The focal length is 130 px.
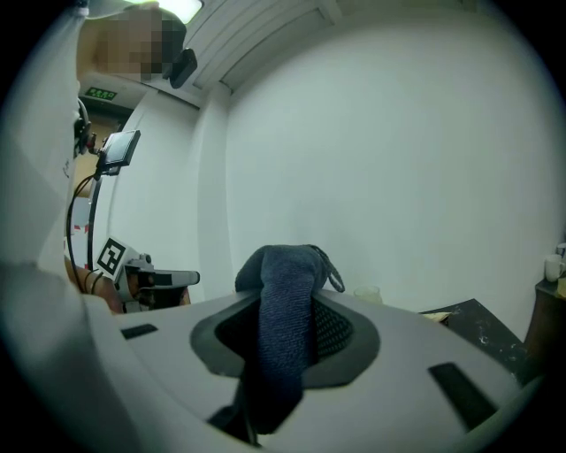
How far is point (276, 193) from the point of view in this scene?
627mm

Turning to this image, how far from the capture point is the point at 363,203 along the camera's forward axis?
1.322 ft

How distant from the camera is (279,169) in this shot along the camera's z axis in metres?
0.627

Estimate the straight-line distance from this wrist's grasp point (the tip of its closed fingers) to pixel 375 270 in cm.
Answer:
40.5

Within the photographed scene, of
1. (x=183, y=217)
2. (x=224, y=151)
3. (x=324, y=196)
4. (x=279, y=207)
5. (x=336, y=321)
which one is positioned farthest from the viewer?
(x=224, y=151)

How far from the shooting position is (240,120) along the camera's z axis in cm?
91.9

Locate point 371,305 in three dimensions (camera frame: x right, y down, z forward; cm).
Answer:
(5.3, 4.9, 6.4)

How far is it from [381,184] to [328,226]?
0.232 meters

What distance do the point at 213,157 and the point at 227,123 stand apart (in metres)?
0.515

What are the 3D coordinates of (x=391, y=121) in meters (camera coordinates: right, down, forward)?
(0.398, -0.379, 0.336)

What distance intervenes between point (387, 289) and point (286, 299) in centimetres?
44.1

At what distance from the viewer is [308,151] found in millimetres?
541

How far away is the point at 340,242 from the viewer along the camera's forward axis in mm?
439

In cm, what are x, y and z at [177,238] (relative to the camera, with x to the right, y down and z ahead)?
(-79.7, 10.6, 84.8)

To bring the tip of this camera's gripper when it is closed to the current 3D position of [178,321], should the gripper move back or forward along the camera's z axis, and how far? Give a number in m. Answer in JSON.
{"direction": "back", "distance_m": 0.061}

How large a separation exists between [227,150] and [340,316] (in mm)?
1210

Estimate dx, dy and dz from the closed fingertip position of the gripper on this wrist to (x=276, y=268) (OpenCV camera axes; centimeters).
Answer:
(0.2, -2.1, -1.2)

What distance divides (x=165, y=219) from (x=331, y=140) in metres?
1.176

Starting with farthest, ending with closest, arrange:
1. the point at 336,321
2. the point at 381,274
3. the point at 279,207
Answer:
1. the point at 279,207
2. the point at 381,274
3. the point at 336,321

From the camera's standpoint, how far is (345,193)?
441 mm

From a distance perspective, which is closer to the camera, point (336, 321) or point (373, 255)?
point (336, 321)

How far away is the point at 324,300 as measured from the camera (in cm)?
7.7

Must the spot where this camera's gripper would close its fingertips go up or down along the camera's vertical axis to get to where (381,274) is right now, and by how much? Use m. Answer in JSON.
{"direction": "down", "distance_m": 0.105}

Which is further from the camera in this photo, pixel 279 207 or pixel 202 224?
pixel 202 224

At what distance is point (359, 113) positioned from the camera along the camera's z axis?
40.7 cm

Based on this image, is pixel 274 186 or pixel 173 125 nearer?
pixel 274 186

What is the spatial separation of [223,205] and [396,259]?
940 millimetres
